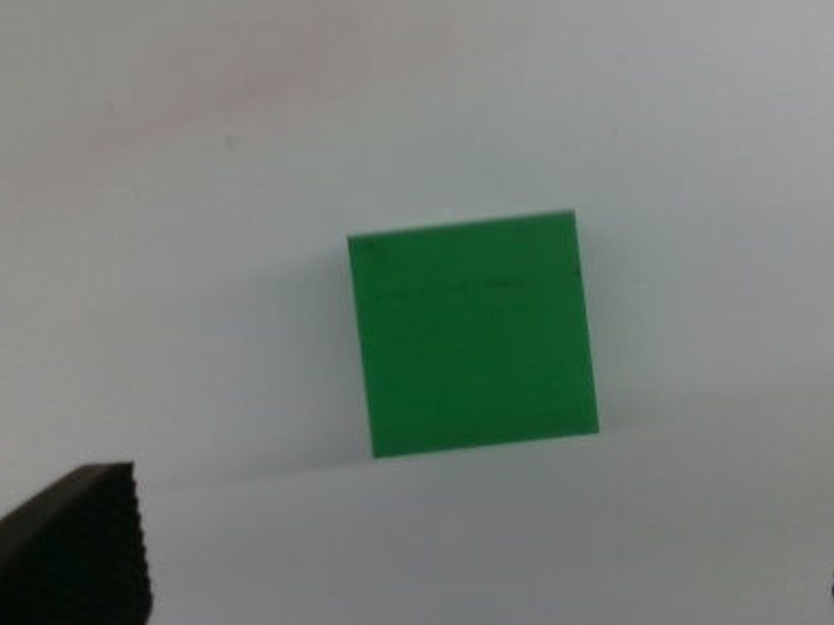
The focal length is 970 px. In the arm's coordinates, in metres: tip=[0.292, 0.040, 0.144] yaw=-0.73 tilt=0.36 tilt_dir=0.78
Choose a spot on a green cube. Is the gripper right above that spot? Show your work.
Green cube: at (466, 287)
Going straight down, the gripper lands at: (474, 424)
Offset right in the picture ≈ -0.002 m
Offset up in the picture ≈ 0.031 m
Picture right, in the arm's axes = (cos(yaw), sin(yaw)) = (cos(-0.73), sin(-0.73)) = (0.745, -0.667)
Picture up, in the arm's axes = (-sin(yaw), cos(yaw)) = (0.667, 0.745)
Move = offset right × picture right + offset up × picture up = -0.002 × (0.745, -0.667) + 0.031 × (0.667, 0.745) = (0.019, 0.024) m
New position = tip + move = (0.292, 0.040) + (0.019, 0.024) = (0.311, 0.064) m
Length of the move = √(0.019² + 0.024²) = 0.031 m
Lined up (within 0.02 m)? 0.031 ≥ 0.02, so no
